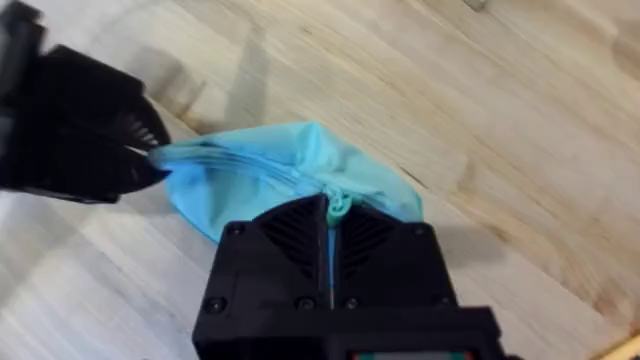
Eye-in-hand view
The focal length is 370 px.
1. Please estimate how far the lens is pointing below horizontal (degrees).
81°
